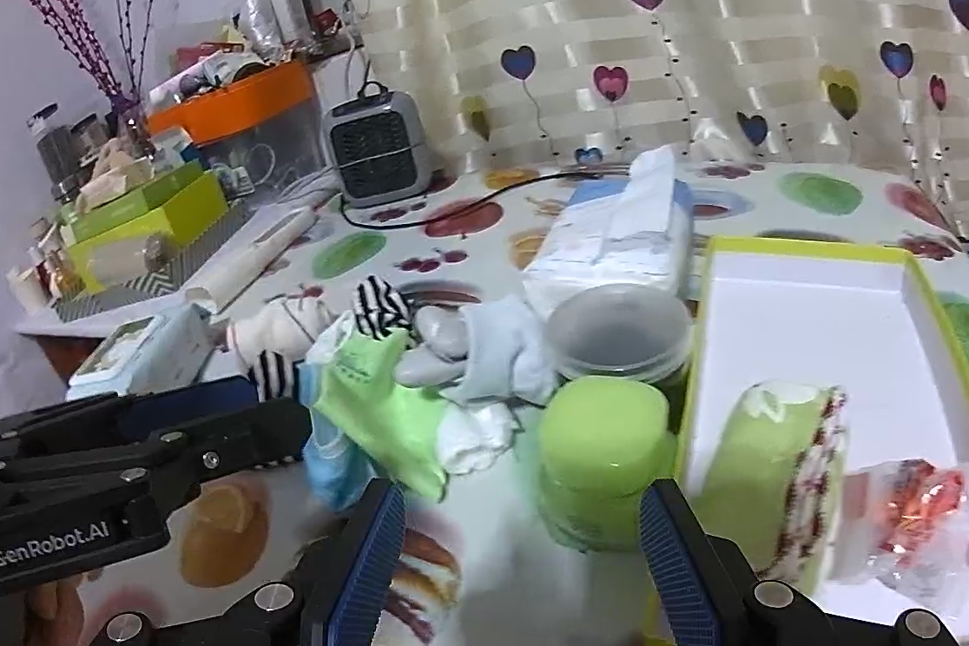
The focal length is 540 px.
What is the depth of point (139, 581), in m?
0.240
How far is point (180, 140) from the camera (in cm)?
69.3
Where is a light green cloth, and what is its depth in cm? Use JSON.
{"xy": [388, 418], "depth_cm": 27.6}
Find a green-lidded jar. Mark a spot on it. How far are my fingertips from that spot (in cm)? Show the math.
Where the fingertips would meet: at (521, 504), depth ≈ 12.9 cm
Green-lidded jar: at (605, 442), depth ≈ 19.1 cm
Ahead = object depth − fingertip depth = 19.1 − 12.9 = 6.2 cm
Right of the fingertips ≈ 3.1 cm
Down from the fingertips ≈ -0.5 cm
Straight-line distance = √(ahead² + right² + down²) = √(6.2² + 3.1² + (-0.5)²) = 6.9 cm
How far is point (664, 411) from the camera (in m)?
0.198
